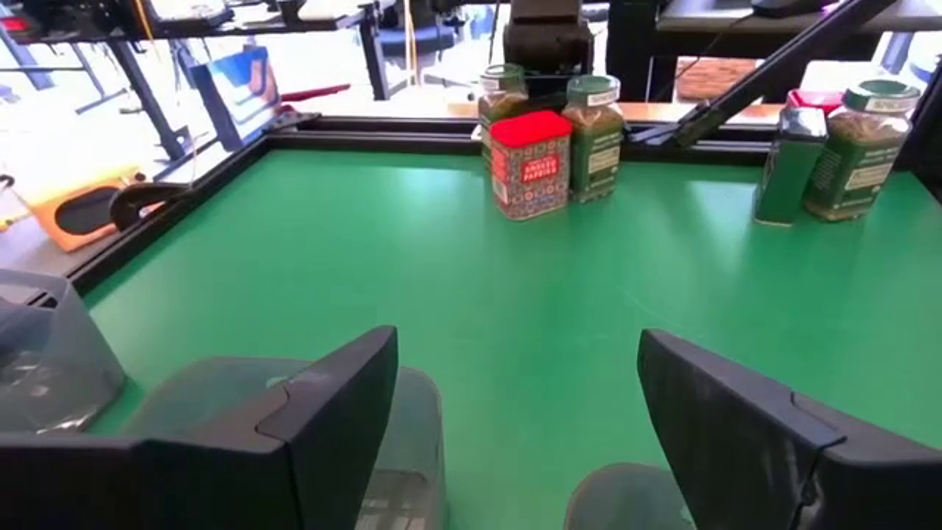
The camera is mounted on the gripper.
A hand reaching in from which edge of the photo is less likely to knock the green-lidded jar at pixel x=869, y=125, right or left?
Left
Which direction, right or left, do you sweep the green-lidded jar at pixel x=869, y=125 to get it farther from the gripper, as the camera sees it?
Right
